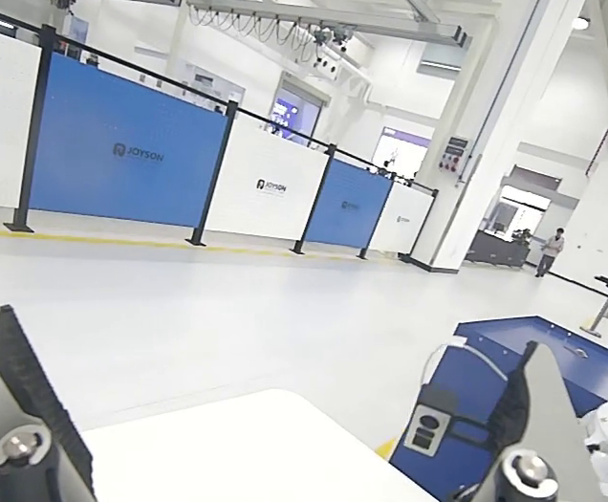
Prompt: is the point at (342, 284) further away than 2 m from cam
Response: yes

Prompt: How much larger is the depth of the point at (358, 88) than that of the point at (499, 153)? Use a full sentence.
Response: The depth offset of the point at (358, 88) relative to the point at (499, 153) is 1.04 m.

Prompt: Given the point at (283, 350) and the point at (173, 29), return the one farther from the camera. Use a full sentence.
Response: Measured from the camera, the farther of the point at (283, 350) and the point at (173, 29) is the point at (173, 29).

Prompt: I'd like the distance from the camera to the point at (582, 281). Use a full sentence.
Response: In camera coordinates, the point at (582, 281) has a depth of 6.57 m.

Prompt: What is the distance between the camera and the point at (22, 430)? Use a full sentence.
Response: Relative to the camera, the point at (22, 430) sits at a depth of 0.08 m.

Prompt: Tell me the distance between the point at (358, 88) and the point at (342, 284). Use a full sentence.
Response: The vector from the point at (358, 88) to the point at (342, 284) has a length of 3.50 m.

